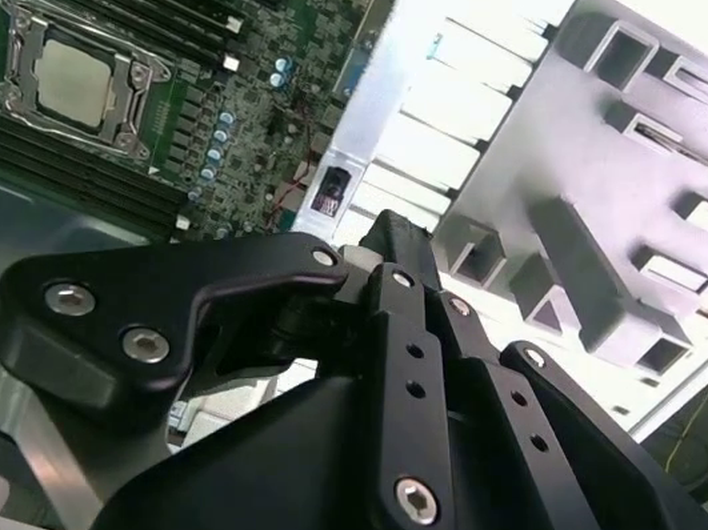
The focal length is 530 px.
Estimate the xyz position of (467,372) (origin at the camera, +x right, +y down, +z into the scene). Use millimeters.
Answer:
(23, 21, 105)

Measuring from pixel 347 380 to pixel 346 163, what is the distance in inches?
4.49

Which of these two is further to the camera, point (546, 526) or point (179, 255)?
point (179, 255)

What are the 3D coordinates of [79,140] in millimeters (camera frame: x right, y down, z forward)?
(-180, -82, 347)

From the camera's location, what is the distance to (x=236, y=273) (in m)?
0.097

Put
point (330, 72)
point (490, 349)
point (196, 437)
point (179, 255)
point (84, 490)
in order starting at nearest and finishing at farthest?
point (84, 490) < point (179, 255) < point (490, 349) < point (196, 437) < point (330, 72)

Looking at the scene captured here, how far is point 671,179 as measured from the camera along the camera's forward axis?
0.355m

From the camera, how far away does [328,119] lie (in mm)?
319

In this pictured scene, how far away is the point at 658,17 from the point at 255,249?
32.0 cm

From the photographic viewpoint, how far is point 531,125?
34.4 cm

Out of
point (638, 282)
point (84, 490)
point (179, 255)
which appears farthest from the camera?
point (638, 282)

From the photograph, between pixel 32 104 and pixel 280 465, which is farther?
pixel 32 104

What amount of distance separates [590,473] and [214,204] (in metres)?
0.316

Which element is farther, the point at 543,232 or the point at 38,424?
the point at 543,232

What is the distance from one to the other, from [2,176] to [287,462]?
1.260 ft

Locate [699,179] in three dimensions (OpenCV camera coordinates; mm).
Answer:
(235, -59, 354)

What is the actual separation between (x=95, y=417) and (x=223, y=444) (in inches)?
0.70

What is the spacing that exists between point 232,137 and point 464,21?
161mm

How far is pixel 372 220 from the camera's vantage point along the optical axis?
391 millimetres

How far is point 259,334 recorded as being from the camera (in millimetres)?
109

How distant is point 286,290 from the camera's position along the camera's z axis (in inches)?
4.17

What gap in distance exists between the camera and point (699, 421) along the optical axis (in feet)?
5.281

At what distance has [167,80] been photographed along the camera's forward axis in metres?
0.326
